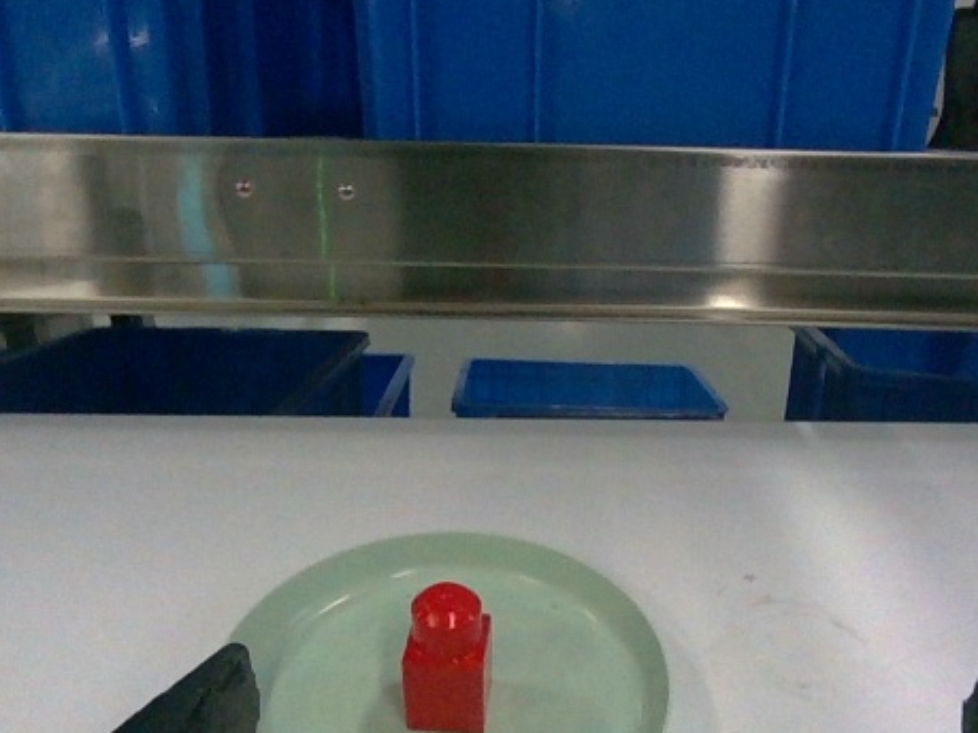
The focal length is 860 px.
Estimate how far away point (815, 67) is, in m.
0.456
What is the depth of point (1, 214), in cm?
47.6
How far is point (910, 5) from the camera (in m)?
0.442
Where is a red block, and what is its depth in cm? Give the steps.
Location: (450, 659)
Opposite edges: (404, 655), (489, 660)
Size in the image = sqrt((489 - 404)^2 + (660 - 655)^2) = 85 px
True size: about 3.2 cm
Depth = focal length * true size / size in the image = 860 * 3.2 / 85 = 32.4 cm
